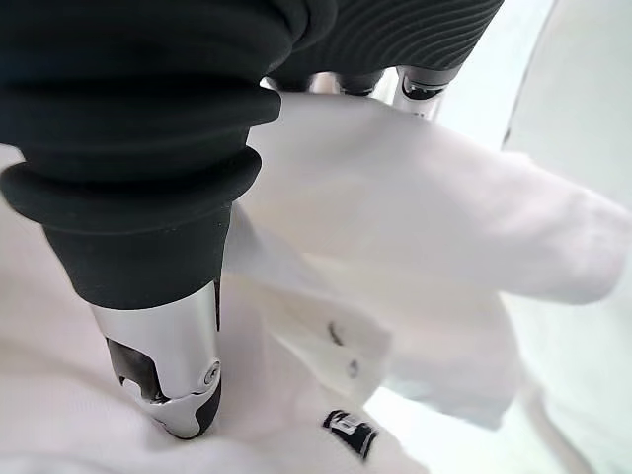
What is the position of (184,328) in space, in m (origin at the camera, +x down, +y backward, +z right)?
(0.018, -0.073, -0.027)

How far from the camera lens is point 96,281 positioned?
65 mm

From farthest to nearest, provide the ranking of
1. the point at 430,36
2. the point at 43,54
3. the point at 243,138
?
the point at 430,36 > the point at 243,138 > the point at 43,54

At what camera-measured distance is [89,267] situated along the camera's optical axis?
64 mm

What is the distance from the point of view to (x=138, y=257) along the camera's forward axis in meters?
0.064

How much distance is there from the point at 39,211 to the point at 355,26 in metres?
0.085

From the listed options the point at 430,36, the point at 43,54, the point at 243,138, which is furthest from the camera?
the point at 430,36

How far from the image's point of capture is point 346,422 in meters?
0.113

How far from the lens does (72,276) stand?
0.216ft

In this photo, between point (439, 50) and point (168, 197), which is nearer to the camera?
point (168, 197)

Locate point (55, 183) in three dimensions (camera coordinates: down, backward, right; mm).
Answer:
(-12, -53, -42)

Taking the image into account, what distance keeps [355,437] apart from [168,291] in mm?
85

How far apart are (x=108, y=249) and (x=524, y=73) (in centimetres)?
73.8

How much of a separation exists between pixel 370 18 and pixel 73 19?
7.1cm

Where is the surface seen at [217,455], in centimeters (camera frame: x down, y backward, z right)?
(5.9, -9.1, -2.4)

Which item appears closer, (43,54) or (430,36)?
(43,54)

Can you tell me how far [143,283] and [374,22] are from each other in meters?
0.087

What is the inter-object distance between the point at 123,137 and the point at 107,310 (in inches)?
1.55

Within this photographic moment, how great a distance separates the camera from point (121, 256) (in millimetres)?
63

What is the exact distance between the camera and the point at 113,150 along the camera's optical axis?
4.9 cm

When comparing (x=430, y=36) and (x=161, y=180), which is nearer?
(x=161, y=180)

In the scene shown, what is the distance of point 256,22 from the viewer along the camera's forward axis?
0.049 m

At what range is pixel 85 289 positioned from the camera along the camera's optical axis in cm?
6.7
